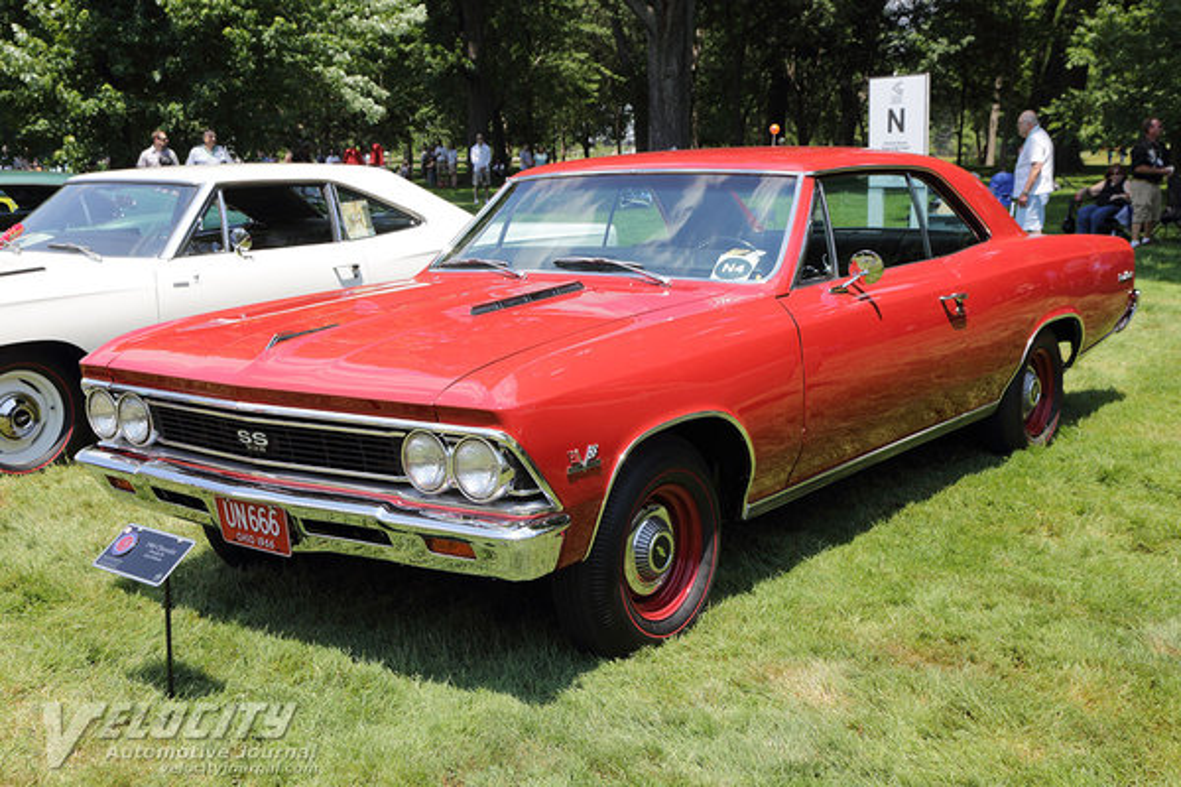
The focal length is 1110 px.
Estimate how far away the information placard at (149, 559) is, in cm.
330.5
